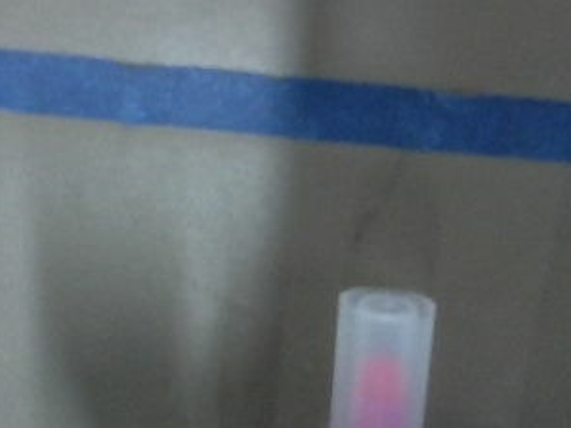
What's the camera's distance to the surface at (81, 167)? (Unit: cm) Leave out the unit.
15.4
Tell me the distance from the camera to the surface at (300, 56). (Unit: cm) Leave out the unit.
14.7
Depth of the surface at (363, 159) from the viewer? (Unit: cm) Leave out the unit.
15.0
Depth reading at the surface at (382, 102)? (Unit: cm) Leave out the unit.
14.8
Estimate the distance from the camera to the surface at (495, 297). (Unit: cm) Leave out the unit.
15.4
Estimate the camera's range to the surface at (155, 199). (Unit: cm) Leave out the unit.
15.4
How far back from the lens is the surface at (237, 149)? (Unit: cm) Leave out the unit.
15.1
